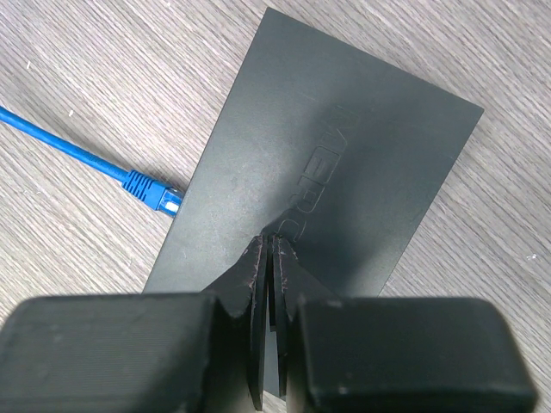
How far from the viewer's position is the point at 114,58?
0.176 meters

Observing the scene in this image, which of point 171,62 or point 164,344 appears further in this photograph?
point 171,62

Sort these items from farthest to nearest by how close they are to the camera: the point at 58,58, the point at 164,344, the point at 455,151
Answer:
the point at 58,58, the point at 455,151, the point at 164,344

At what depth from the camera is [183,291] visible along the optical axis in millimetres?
160

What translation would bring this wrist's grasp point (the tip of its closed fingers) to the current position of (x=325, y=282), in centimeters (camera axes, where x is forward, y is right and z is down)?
(0.2, 2.5, 1.6)

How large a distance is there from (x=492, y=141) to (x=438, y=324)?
0.159 metres

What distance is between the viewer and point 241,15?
0.543ft

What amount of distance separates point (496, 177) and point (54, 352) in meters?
0.183

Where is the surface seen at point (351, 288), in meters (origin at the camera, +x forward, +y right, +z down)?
(0.150, 0.033, 0.037)

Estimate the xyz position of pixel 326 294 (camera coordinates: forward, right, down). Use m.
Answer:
(0.086, 0.013, 0.023)

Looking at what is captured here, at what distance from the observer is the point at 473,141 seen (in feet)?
0.525

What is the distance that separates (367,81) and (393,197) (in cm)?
5.0

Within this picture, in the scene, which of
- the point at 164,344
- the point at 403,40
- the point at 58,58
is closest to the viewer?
the point at 164,344

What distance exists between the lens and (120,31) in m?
0.173

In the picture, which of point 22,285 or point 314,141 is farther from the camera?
point 22,285

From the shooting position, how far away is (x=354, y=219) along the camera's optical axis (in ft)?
0.480

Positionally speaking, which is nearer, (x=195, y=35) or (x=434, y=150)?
(x=434, y=150)

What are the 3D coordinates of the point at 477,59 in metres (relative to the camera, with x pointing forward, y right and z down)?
(0.156, 0.094, -0.068)

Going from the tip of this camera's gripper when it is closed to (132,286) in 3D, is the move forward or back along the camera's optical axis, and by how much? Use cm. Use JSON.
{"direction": "forward", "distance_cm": 4.2}

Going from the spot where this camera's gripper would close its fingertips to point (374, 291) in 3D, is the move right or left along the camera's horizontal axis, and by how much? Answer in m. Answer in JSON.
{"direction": "right", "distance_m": 0.046}

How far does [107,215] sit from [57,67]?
8.4cm

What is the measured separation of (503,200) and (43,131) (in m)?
0.232

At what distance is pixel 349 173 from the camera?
144 millimetres

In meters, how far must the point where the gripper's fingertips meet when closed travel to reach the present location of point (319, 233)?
0.023

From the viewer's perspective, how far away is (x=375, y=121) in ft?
0.460

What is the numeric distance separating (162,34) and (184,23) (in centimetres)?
1.3

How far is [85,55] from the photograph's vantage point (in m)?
0.177
